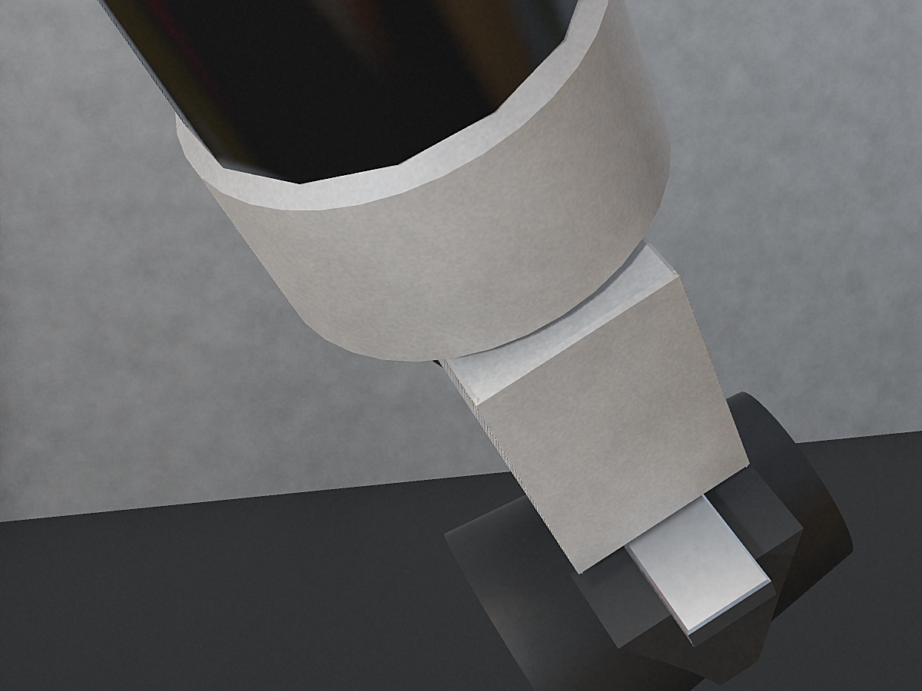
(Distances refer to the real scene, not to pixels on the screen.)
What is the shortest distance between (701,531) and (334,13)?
0.13 metres

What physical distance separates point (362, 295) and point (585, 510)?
64mm

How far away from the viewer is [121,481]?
9.344 ft

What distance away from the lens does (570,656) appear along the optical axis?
1.019 ft

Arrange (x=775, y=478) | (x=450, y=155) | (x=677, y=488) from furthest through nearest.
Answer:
(x=775, y=478) > (x=677, y=488) > (x=450, y=155)

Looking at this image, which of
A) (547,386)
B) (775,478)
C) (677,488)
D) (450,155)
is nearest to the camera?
(450,155)

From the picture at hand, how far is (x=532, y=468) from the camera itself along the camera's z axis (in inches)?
9.30

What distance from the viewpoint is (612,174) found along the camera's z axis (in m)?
0.21

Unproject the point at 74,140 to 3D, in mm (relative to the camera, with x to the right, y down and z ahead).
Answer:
(-705, -373, 2595)

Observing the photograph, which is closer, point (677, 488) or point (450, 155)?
point (450, 155)

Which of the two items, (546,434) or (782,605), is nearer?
(546,434)

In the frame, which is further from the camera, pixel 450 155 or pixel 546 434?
pixel 546 434

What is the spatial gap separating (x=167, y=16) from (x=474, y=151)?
4.4cm

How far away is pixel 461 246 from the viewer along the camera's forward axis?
0.668ft

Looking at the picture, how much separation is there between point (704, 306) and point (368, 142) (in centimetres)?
292.8

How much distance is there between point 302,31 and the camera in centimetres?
17.5

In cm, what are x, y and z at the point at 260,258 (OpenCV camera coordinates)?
(-3.2, -1.4, 22.4)

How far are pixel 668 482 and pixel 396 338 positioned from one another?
2.53 inches

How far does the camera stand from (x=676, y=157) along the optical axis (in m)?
2.93

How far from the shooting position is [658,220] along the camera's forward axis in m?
2.97

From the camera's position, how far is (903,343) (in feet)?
10.63

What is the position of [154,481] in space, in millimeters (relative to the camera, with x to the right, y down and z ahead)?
(-618, 275, 2867)

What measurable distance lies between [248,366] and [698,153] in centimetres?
101.9
